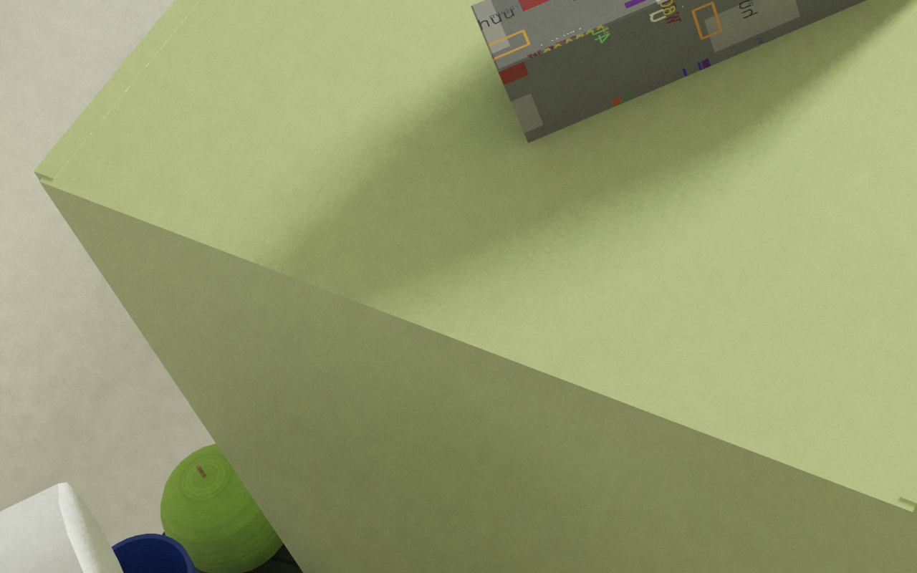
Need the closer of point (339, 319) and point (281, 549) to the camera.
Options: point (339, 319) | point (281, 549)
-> point (339, 319)
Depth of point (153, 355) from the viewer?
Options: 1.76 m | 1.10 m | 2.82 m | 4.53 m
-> 2.82 m
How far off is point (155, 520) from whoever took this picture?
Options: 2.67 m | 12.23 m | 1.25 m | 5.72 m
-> 2.67 m
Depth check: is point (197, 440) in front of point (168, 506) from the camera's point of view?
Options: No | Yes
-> No
